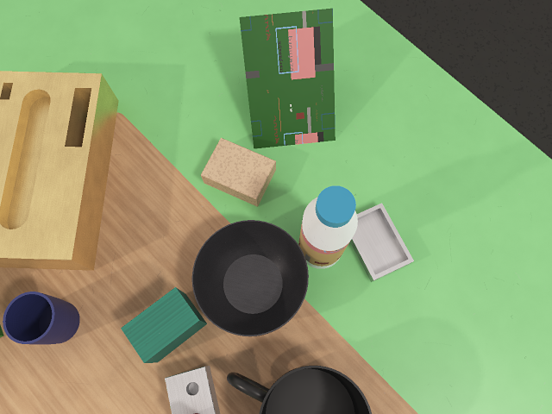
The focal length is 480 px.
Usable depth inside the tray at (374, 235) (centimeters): 1
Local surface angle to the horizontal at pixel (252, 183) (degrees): 0
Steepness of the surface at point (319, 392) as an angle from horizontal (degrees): 0
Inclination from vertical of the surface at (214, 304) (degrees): 38
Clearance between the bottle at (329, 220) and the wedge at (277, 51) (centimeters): 10
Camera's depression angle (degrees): 73
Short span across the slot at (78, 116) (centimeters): 2
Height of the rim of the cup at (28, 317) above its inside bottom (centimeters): 6
